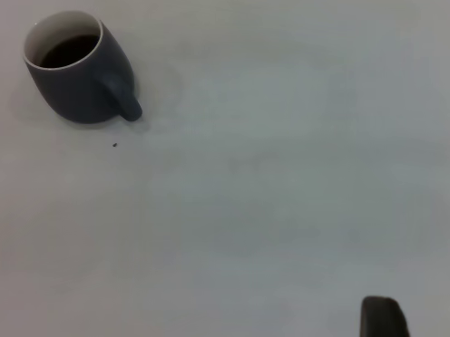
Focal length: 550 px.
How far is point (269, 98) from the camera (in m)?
0.604
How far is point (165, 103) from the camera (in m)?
0.609
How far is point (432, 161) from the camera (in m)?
0.551
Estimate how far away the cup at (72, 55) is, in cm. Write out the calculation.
Physical size ≈ 12.1 cm
Endpoints: (49, 15), (108, 119)
Size in pixels = √((108 - 49)² + (119 - 15)²) = 120 px
Distance from the camera = focal length · physical size / size in pixels = 550 · 12.1 / 120 = 55.5 cm
